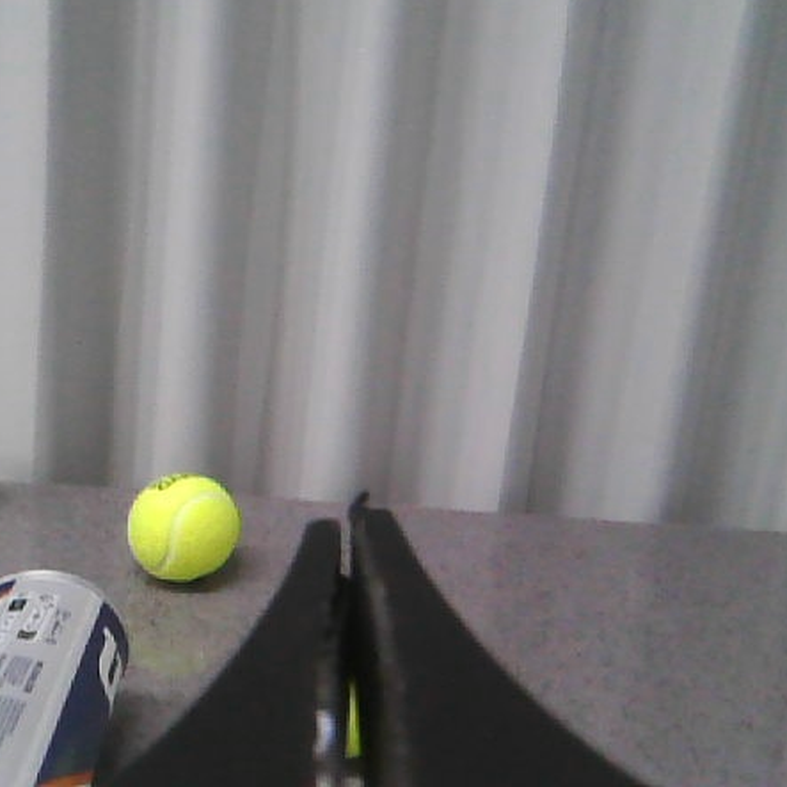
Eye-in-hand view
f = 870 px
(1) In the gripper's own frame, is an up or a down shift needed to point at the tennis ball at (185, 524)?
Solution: down
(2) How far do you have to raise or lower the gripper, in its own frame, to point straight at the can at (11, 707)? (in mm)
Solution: 157 millimetres down
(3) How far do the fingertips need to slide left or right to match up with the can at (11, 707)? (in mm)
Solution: 117 millimetres to the left
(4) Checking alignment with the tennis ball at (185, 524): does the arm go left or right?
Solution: left
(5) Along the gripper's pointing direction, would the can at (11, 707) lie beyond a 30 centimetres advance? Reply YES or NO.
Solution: NO
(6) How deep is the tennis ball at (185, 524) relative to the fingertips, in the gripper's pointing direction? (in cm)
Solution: 35.8 centimetres
